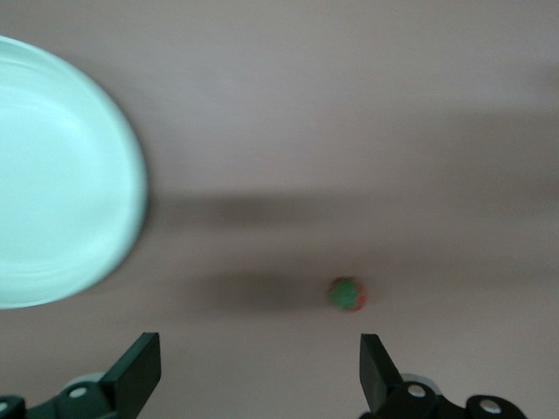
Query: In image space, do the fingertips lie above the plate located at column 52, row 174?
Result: No
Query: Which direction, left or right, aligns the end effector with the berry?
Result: Right
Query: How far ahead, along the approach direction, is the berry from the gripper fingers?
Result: About 14.3 cm
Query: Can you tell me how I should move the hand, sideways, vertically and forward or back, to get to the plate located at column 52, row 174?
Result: 16.9 cm left, 8.4 cm up, 10.5 cm forward
